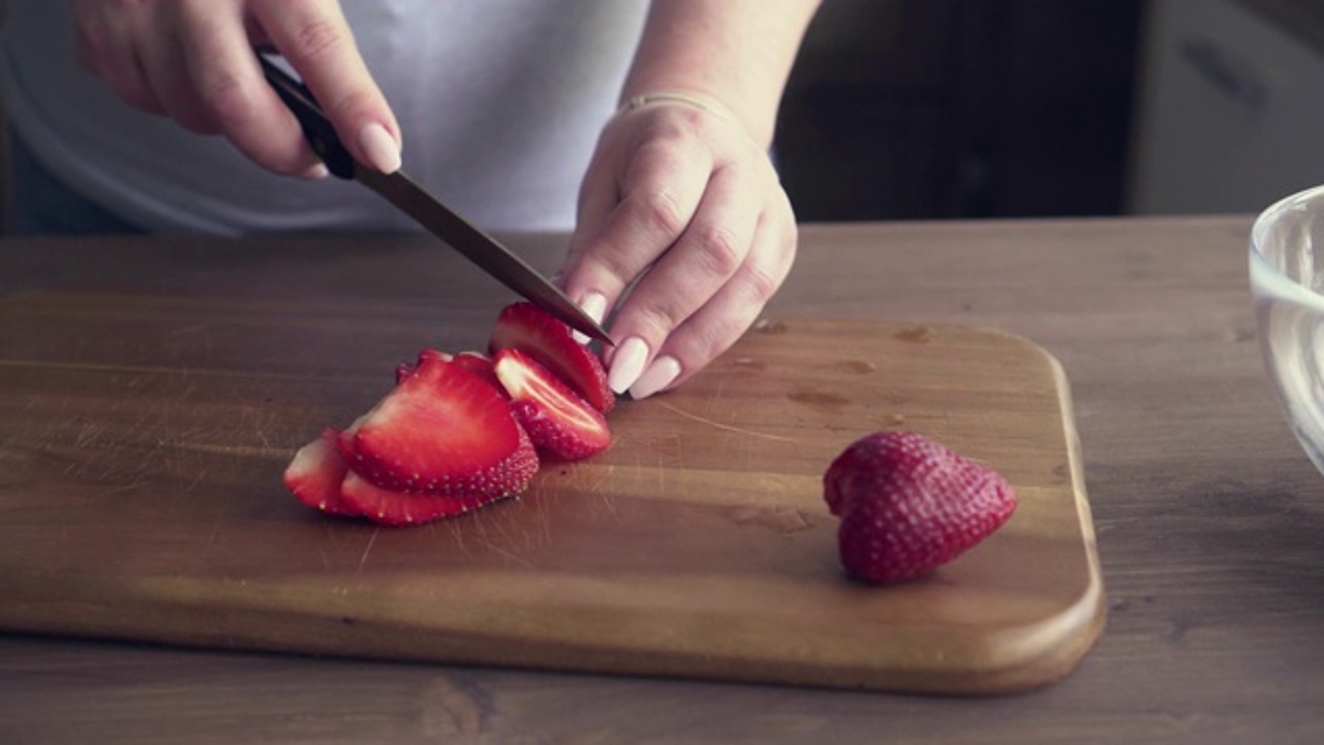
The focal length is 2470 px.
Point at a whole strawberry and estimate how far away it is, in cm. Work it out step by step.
Location: (911, 505)
Opposite edges: (828, 508), (1014, 499)
Size in the image = sqrt((1014 - 828)^2 + (508 - 499)^2) = 186 px
Real size: about 4.5 cm
Distance from the camera = focal length * real size / size in the image = 2470 * 4.5 / 186 = 59.8 cm
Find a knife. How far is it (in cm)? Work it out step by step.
Location: (425, 207)
Opposite edges: (259, 58), (611, 340)
Size in the image = sqrt((611 - 259)^2 + (340 - 58)^2) = 451 px
Real size: about 13.1 cm
Distance from the camera = focal length * real size / size in the image = 2470 * 13.1 / 451 = 71.7 cm
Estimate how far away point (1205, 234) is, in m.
0.849
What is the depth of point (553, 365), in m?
0.693
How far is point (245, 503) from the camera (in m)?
0.650
